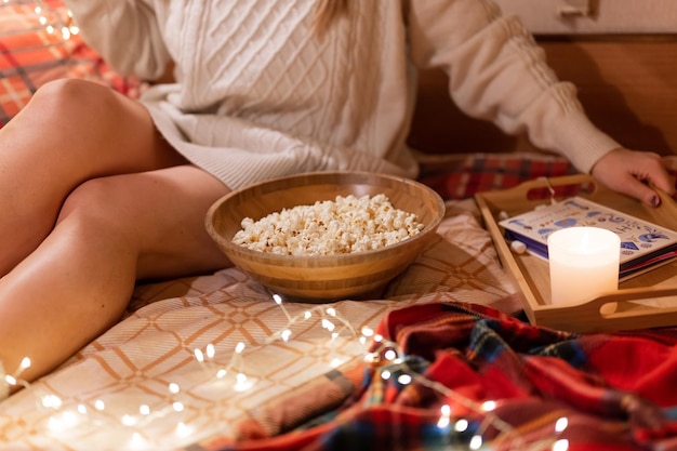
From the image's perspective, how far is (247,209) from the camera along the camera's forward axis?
107cm

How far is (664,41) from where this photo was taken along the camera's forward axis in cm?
125

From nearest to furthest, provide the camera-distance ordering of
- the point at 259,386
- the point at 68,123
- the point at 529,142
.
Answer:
the point at 259,386
the point at 68,123
the point at 529,142

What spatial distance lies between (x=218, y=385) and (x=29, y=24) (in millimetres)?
961

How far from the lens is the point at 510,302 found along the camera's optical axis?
95 cm

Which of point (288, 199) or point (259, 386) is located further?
point (288, 199)

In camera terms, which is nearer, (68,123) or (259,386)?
(259,386)

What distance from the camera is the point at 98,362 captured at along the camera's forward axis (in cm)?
84

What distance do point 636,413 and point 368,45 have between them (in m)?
0.79

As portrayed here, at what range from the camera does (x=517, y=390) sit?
2.27ft

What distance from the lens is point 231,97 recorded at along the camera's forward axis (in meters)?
1.20

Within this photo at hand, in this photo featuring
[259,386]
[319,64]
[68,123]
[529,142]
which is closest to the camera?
[259,386]

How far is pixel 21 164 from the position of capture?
0.93 meters

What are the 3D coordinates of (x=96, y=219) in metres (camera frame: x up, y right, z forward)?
(0.01, -0.34, 0.93)

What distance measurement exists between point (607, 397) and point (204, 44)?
34.3 inches

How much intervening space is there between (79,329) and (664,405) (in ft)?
2.28

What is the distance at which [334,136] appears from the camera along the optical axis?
124 centimetres

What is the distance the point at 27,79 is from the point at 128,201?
51cm

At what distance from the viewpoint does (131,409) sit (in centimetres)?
75

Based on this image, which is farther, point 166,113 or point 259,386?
point 166,113

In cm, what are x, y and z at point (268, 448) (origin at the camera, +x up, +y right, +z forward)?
(-21, -6, 62)

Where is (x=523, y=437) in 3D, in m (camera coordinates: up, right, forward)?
(-0.20, 0.17, 0.62)

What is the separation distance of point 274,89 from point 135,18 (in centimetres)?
37
